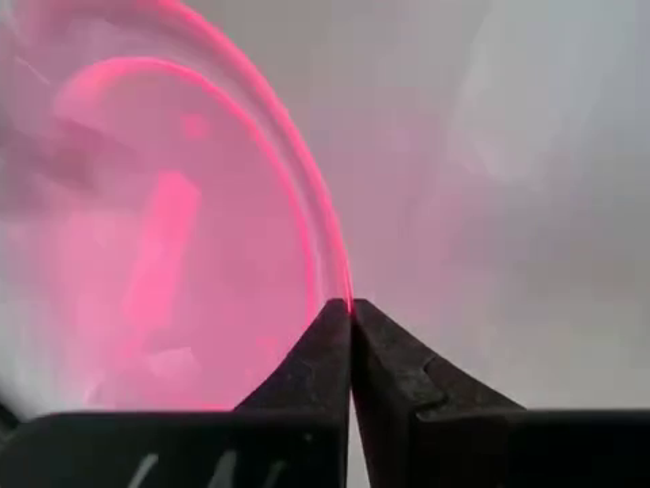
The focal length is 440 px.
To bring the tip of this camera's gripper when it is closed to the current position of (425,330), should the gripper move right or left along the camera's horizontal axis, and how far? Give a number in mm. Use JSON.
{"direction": "right", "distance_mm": 36}

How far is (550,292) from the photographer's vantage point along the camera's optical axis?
16.6cm

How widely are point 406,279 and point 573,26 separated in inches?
4.31

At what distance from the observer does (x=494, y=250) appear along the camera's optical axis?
6.80 inches

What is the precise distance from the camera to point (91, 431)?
3.4 centimetres

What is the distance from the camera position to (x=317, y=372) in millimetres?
68

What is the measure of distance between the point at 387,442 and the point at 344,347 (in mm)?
17

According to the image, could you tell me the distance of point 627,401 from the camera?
0.524ft

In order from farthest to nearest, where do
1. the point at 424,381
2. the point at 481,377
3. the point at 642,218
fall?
the point at 481,377 → the point at 642,218 → the point at 424,381

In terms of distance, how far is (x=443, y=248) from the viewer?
18.2 cm

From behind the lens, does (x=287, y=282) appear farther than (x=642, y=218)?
Yes

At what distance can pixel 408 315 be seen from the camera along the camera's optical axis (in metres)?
0.19

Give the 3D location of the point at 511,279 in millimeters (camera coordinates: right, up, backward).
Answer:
(72, -14, -172)

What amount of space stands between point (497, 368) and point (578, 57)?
0.12 meters

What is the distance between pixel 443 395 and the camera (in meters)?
0.06

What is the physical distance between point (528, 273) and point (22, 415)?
14.13 inches

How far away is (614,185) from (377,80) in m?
0.10

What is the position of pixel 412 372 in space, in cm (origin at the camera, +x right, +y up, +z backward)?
(1.4, -2.0, -6.9)

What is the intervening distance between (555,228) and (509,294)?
0.03 m

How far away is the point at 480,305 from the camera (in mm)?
179

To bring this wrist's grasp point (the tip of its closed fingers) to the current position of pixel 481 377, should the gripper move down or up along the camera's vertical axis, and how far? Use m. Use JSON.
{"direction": "down", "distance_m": 0.035}

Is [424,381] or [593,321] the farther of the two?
[593,321]

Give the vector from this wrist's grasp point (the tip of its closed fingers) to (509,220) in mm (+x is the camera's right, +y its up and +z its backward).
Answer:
(63, 29, -59)

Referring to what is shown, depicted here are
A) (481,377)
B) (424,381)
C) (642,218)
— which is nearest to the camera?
(424,381)

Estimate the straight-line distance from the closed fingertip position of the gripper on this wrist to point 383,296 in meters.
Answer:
0.09

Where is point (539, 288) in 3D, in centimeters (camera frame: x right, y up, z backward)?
(8.1, -1.7, -16.7)
